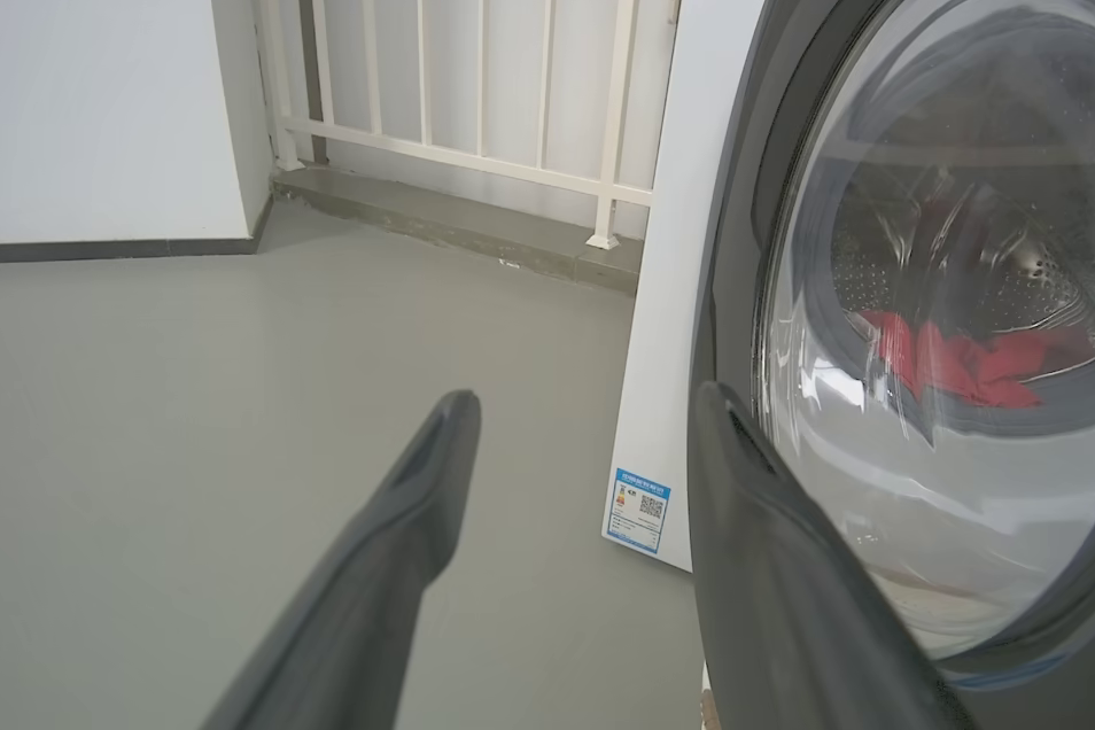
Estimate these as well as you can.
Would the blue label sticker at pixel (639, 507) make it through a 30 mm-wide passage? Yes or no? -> No.
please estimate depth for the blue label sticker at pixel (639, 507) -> 60.7 cm.
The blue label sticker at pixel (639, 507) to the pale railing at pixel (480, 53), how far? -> 96.1 cm.
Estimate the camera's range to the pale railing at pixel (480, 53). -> 115.5 cm.
